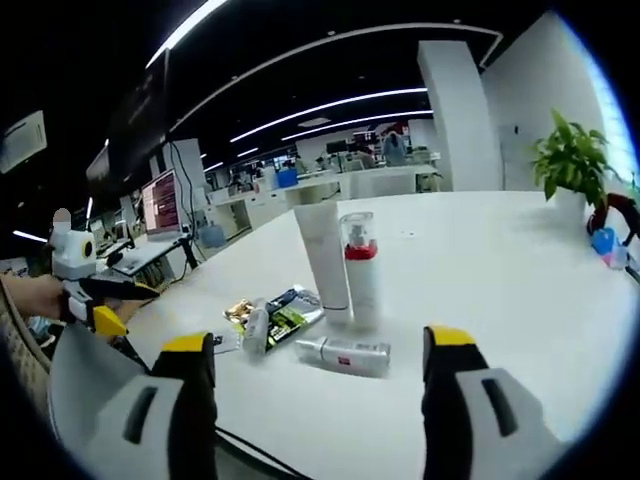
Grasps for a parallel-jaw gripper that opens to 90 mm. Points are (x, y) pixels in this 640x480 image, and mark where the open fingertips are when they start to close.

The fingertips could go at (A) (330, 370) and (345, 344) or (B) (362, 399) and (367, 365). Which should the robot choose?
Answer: A

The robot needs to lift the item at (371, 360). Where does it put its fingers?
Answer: [[340, 380], [351, 340]]

